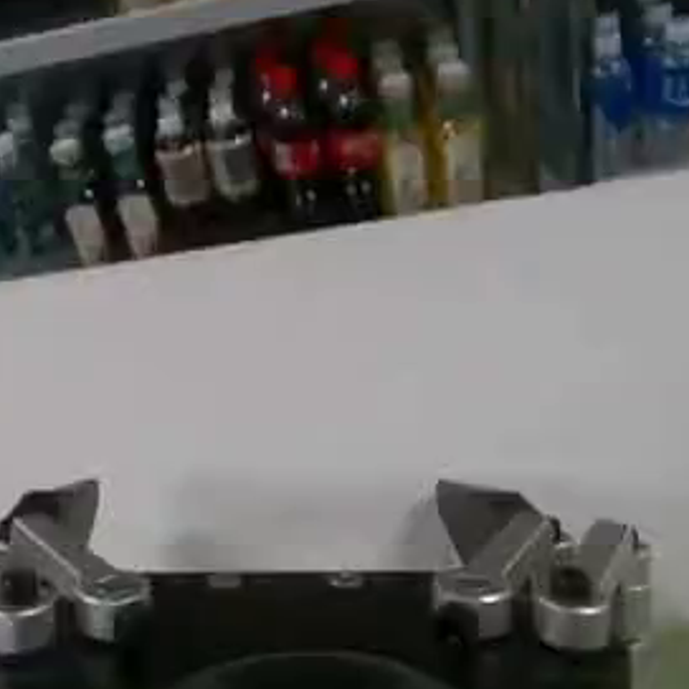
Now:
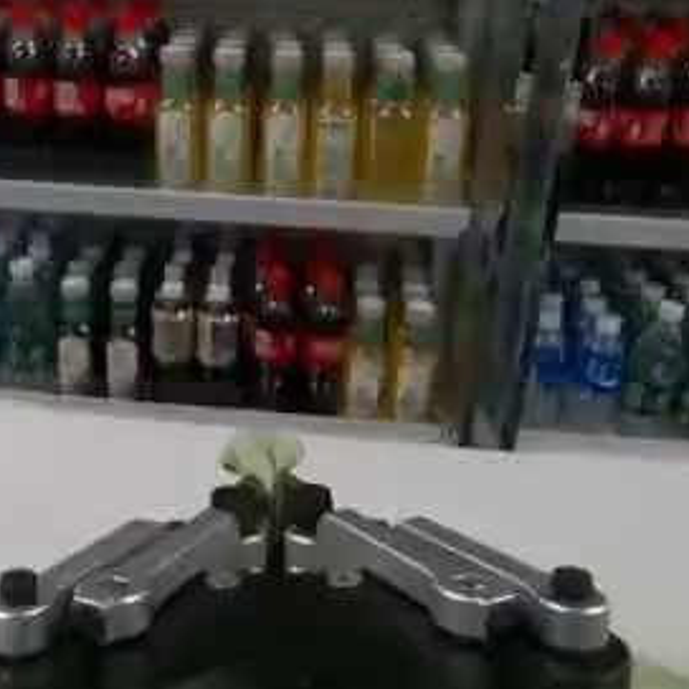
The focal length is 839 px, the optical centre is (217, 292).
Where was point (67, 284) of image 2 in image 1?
[55, 150]
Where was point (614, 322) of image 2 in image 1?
[686, 27]
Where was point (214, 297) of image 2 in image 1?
[217, 121]
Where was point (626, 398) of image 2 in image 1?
out of view
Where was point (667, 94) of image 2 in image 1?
out of view
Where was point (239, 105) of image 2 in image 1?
out of view
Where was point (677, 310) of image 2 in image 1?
out of view
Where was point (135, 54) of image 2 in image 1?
out of view
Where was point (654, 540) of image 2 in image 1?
out of view
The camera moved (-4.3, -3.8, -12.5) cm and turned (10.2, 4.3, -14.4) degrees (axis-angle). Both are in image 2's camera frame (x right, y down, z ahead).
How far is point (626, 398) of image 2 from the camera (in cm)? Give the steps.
Match in image 1: out of view, so can't triangulate
Depth: about 121.4 cm
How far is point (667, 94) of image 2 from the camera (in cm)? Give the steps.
Match in image 1: out of view, so can't triangulate
Depth: about 108.3 cm
